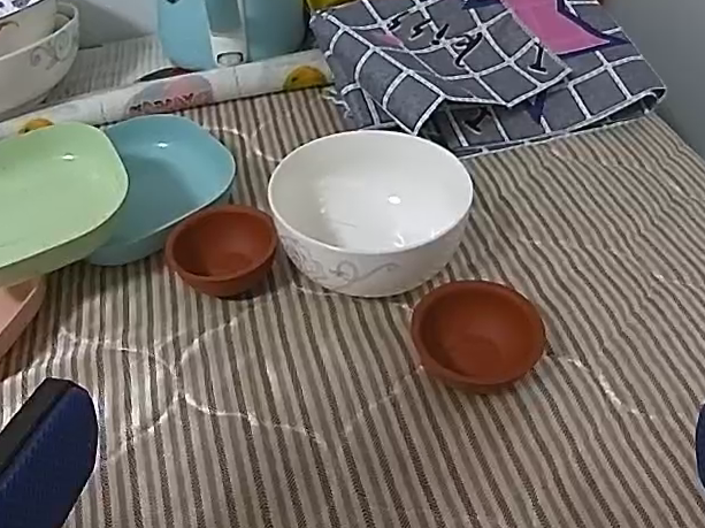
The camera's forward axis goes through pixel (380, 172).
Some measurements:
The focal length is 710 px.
(1) What translation vector, in mm, points from the camera to the electric kettle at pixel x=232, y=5? Axes: x right, y down, z forward.
Solution: -140, -153, 577
